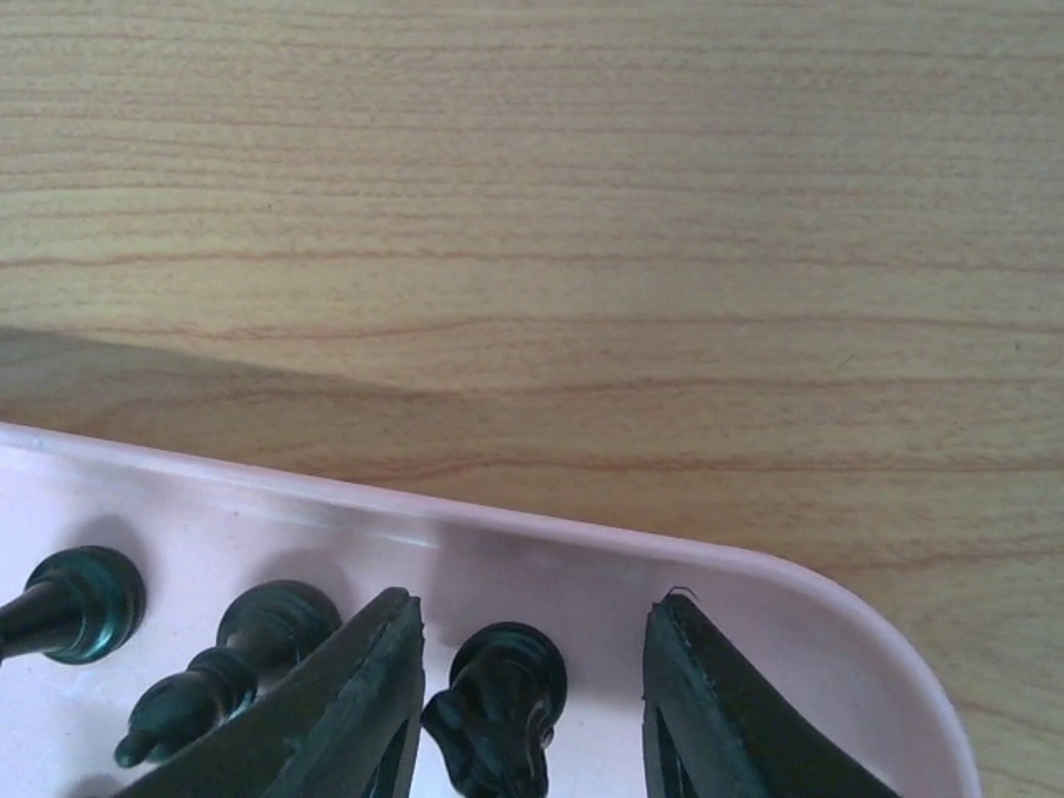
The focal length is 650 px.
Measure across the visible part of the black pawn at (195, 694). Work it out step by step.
Real size ≈ 3.5 cm
Edge pixels: (118, 763), (315, 589)
Size in pixels = √((315 - 118)² + (763 - 589)²) = 263 px
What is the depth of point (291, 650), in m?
0.095
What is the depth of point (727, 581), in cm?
9.3
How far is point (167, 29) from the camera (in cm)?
11.6
